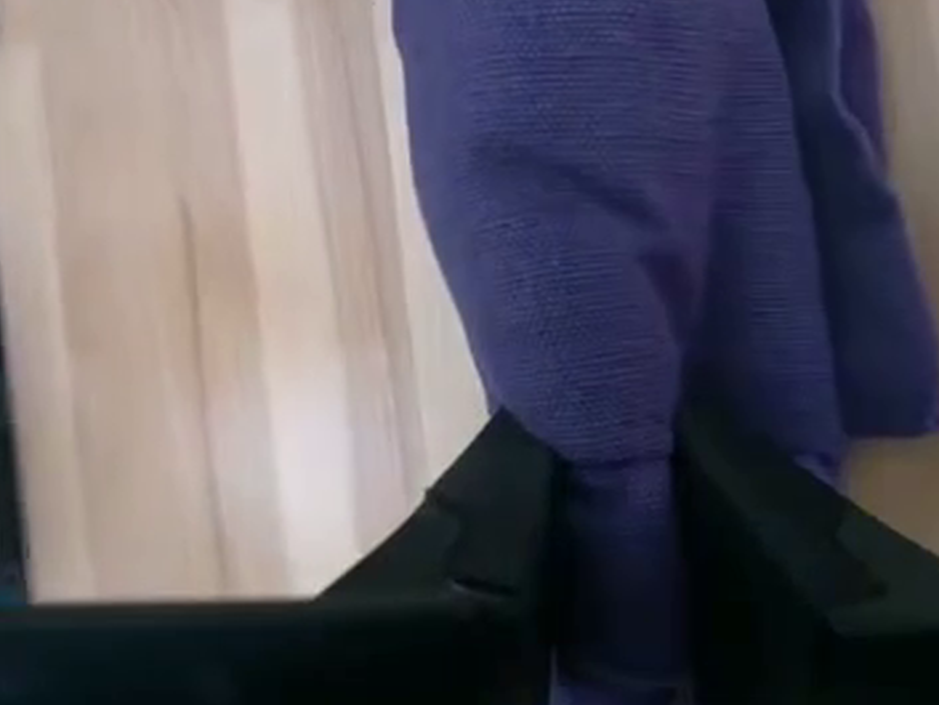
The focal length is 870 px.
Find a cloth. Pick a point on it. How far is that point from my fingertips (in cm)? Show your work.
Where the fingertips would meet: pixel (623, 423), depth ≈ 10.9 cm
Cloth: pixel (634, 35), depth ≈ 10.0 cm
Ahead = object depth - fingertip depth = 10.0 - 10.9 = -0.9 cm
Right of the fingertips ≈ 0.0 cm
Down from the fingertips ≈ -4.6 cm
Straight-line distance = √(ahead² + right² + down²) = √((-0.9)² + 0.0² + (-4.6)²) = 4.7 cm
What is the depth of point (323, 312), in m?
0.156
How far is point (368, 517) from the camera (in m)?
0.154
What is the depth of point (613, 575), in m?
0.088
